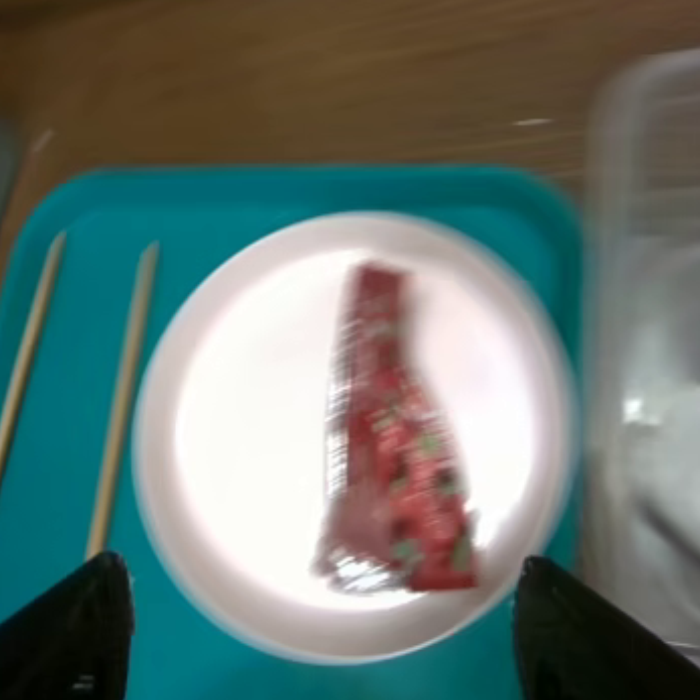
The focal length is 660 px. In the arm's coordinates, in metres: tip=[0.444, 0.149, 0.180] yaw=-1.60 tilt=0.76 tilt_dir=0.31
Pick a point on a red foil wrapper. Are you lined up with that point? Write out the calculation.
Red foil wrapper: pixel (398, 525)
Spot straight below the gripper: (456, 558)
Offset right in the image: about -0.021 m
Offset up in the image: about 0.012 m
Image right, in the arm's axes = (cos(yaw), sin(yaw)) = (cos(-1.60), sin(-1.60)) = (-0.029, -1.000)
Image up, in the arm's axes = (-sin(yaw), cos(yaw)) = (1.000, -0.029)
Move = offset right * image right + offset up * image up = -0.021 * (-0.029, -1.000) + 0.012 * (1.000, -0.029) = (0.013, 0.021) m
Target = tip + move = (0.444, 0.149) + (0.013, 0.021) = (0.457, 0.170) m
Length of the move = sqrt(0.013^2 + 0.021^2) = 0.025 m
Lined up (within 0.02 m)? 0.025 >= 0.02, so no
